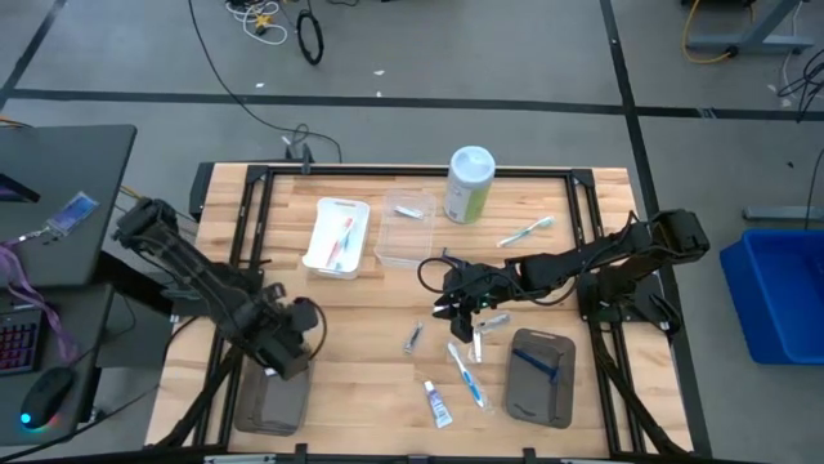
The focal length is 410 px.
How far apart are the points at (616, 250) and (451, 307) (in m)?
0.336
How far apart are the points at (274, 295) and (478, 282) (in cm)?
40.1
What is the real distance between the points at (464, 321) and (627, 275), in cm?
35.2
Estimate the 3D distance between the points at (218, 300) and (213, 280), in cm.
3.5
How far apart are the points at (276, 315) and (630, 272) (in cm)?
68.8
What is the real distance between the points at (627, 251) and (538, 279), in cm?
15.5
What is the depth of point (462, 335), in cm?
80.9
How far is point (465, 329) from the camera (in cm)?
81.2
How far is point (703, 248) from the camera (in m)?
0.671
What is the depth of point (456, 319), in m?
0.817
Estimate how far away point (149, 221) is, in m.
0.692
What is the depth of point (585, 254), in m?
0.718
